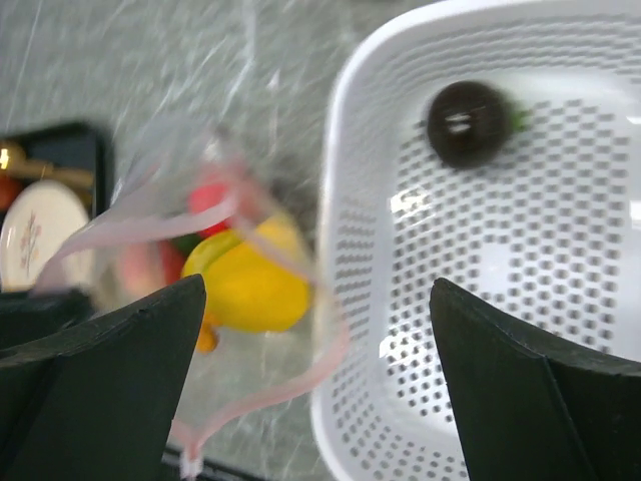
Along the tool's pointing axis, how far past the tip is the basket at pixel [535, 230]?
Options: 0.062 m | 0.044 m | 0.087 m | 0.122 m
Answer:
0.122 m
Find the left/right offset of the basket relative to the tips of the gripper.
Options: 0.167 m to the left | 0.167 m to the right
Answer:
0.167 m to the right
